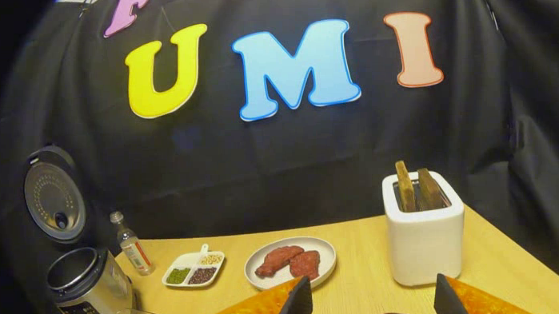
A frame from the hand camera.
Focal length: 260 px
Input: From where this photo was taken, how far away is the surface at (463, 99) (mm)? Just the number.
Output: 633
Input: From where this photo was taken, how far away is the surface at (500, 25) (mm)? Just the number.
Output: 544
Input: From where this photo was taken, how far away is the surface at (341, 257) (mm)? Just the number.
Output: 490
